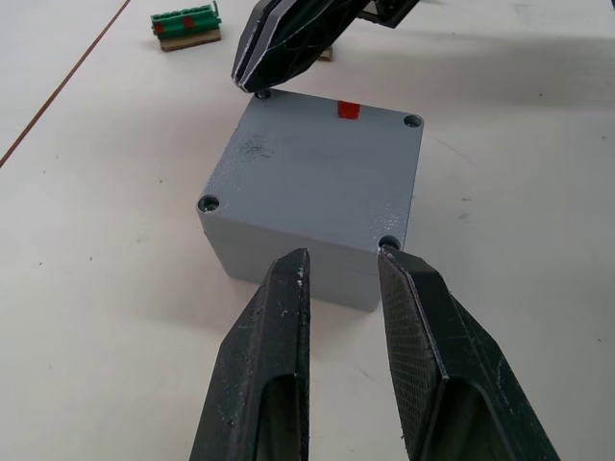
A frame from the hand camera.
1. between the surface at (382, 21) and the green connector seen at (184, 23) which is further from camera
green connector seen at (184, 23)
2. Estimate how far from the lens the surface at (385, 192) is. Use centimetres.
13.8
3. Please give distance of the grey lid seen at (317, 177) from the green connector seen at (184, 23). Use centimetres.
19.2
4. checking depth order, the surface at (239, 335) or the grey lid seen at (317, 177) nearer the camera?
surface at (239, 335)
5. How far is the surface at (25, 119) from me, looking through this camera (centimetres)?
24.1
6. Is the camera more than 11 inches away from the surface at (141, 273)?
No.
